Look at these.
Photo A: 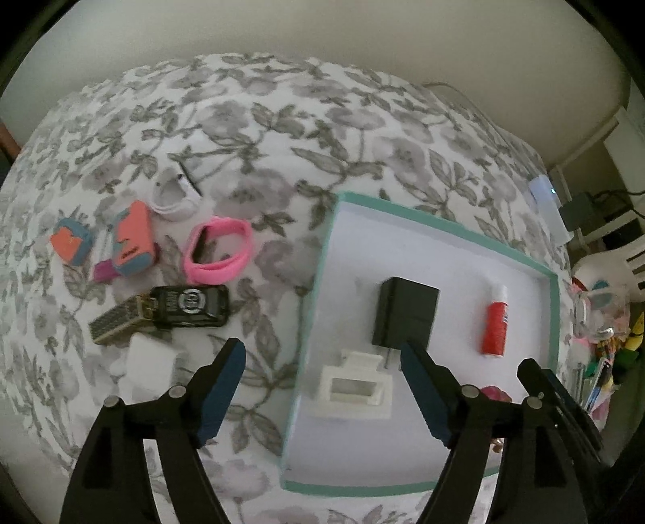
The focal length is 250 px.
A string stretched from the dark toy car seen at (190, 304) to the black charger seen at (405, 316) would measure 150 millimeters.
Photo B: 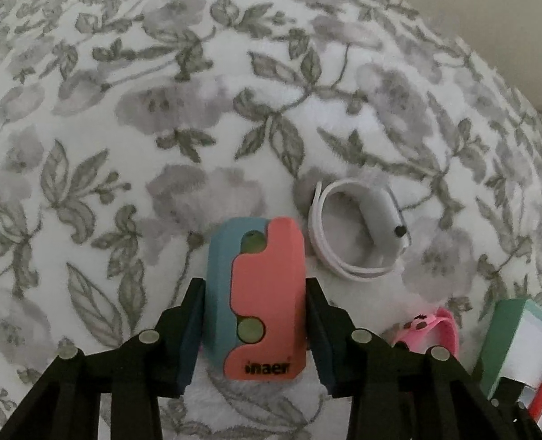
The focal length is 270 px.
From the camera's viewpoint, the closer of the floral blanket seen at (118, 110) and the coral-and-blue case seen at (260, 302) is the coral-and-blue case.
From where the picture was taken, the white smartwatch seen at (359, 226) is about 155 millimeters away.
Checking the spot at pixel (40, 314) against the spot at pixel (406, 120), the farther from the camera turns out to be the spot at pixel (406, 120).
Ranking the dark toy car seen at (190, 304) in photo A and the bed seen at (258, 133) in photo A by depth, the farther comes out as the bed.
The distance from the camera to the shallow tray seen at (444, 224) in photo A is 194 millimeters.
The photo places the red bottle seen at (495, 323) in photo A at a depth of 184 millimeters.
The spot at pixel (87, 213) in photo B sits 138 millimeters from the camera.
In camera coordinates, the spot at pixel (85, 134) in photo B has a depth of 147 millimeters.
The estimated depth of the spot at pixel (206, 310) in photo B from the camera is 106 millimeters.
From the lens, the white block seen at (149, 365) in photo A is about 138 millimeters away.
